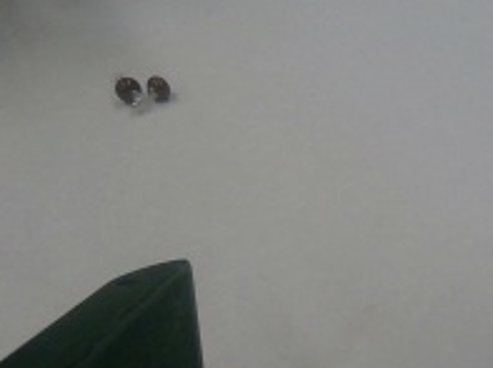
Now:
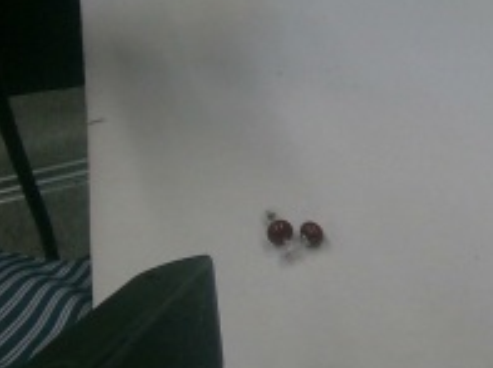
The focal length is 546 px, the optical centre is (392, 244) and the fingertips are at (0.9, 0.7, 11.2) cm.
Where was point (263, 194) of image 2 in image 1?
[110, 66]
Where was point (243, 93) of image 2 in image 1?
[89, 4]
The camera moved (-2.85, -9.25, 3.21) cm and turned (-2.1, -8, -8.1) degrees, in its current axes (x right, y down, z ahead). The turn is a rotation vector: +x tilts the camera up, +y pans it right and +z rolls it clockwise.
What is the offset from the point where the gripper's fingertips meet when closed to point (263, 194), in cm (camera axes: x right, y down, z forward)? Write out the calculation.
Same point in image 1: (110, 66)
Lens distortion: small
Without the rotation = (110, 66) rotated by (2.1, 8, 8.1) degrees = (225, 23)
Shift in y = 23 - 194 = -171 px
Pixels from centre = 23 - 244 = -221 px
Depth = (focal length × move down - pixels from centre × move ahead) / shift = (546 × (-9.25) - (-221) × 3.21) / (-171) = (-5050.5 - (-709.41)) / (-171) = -4341.09 / (-171) = 25.4 cm
Right of the camera = (x - centre x) × depth / focal length = (263 - 392) × 25.4 / 546 = -6.0 cm
Down from the camera = (y - centre y) × depth / focal length = (194 - 244) × 25.4 / 546 = -2.3 cm
From the fingertips = (right, down, depth) - fingertips = (-6.0, -2.3, 25.4) - (0.9, 0.7, 11.2) = (-6.9, -3.0, 14.2) cm
Would the fingertips close on that exact spot? no
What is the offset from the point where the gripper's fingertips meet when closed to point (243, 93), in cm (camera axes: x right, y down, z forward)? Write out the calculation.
Same point in image 1: (89, 4)
Lens distortion: small
Without the rotation = (89, 4) rotated by (2.1, 8, 8.1) degrees = (213, -39)
Shift in y = -39 - 93 = -132 px
Pixels from centre = -39 - 244 = -283 px
Depth = (focal length × move down - pixels from centre × move ahead) / shift = (546 × (-9.25) - (-283) × 3.21) / (-132) = (-5050.5 - (-908.43)) / (-132) = -4142.07 / (-132) = 31.4 cm
Right of the camera = (x - centre x) × depth / focal length = (243 - 392) × 31.4 / 546 = -8.6 cm
Down from the camera = (y - centre y) × depth / focal length = (93 - 244) × 31.4 / 546 = -8.7 cm
From the fingertips = (right, down, depth) - fingertips = (-8.6, -8.7, 31.4) - (0.9, 0.7, 11.2) = (-9.5, -9.4, 20.2) cm
Would the fingertips close on that exact spot? no
